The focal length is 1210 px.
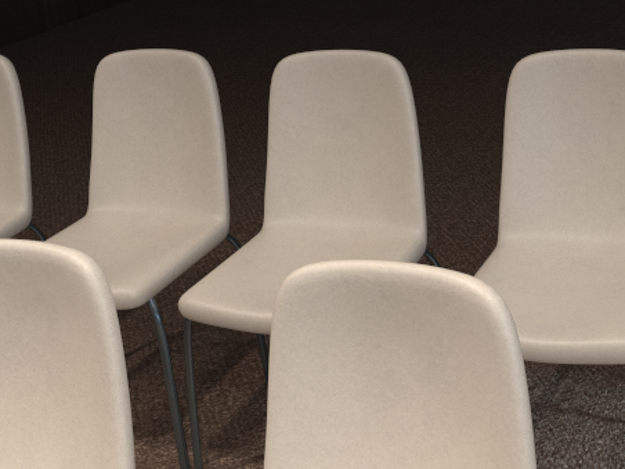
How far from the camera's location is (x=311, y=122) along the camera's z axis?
3.02m

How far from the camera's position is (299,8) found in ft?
26.4

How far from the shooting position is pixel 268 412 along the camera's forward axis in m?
1.84

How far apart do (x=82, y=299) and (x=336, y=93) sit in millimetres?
1210

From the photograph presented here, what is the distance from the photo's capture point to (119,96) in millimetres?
3275

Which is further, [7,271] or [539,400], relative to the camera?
[539,400]

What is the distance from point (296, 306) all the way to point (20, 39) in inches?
268

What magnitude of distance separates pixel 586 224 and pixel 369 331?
1.13 meters

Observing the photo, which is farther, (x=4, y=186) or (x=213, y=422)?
(x=4, y=186)

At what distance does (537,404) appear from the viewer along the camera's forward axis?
3066mm

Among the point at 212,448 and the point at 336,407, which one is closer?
the point at 336,407

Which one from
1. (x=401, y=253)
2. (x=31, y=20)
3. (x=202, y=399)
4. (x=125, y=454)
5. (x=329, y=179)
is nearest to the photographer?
(x=125, y=454)

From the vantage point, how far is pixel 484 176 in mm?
4597

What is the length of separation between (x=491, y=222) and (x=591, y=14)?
3127 mm

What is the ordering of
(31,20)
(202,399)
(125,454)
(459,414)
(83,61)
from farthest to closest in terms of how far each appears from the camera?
(31,20) → (83,61) → (202,399) → (125,454) → (459,414)

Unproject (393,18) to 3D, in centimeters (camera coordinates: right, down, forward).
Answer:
(50, -132, 741)

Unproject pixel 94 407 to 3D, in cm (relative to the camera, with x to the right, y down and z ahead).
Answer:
(-33, 26, 198)

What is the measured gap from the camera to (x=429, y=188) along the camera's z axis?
4.55 meters

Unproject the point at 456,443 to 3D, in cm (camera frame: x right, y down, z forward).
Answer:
(20, 28, 174)

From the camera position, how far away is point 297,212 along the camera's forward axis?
3.07m

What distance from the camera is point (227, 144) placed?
17.7ft

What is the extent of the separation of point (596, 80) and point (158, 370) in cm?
153

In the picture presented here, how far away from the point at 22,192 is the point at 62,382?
150 cm
